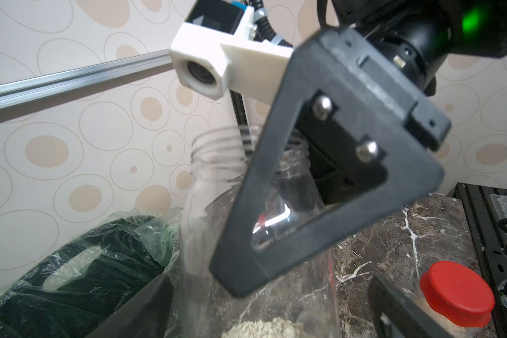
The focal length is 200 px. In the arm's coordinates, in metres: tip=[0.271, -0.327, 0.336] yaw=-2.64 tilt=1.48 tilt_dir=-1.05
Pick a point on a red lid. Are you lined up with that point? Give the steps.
Red lid: pixel (458, 294)
Spot straight below the gripper: (270, 284)
Offset right in the image ≈ 0.205 m
Offset up in the image ≈ 0.081 m (measured in the arm's xy plane; from this camera angle, the point appears below the landing spot)
Image right, in the arm's axes = (cos(yaw), sin(yaw)) = (cos(-2.64), sin(-2.64)) = (-0.877, -0.481)
Image up, in the arm's axes = (-sin(yaw), cos(yaw)) = (0.481, -0.877)
Move = offset right · image right + offset up · image up = 0.205 · (-0.877, -0.481) + 0.081 · (0.481, -0.877) = (-0.141, -0.170) m
New position = tip + move = (0.271, -0.327) + (-0.141, -0.170) = (0.130, -0.497) m
Length of the move = √((-0.141)² + (-0.170)²) = 0.221 m
Lined up (within 0.02 m)? 0.221 ≥ 0.02, so no
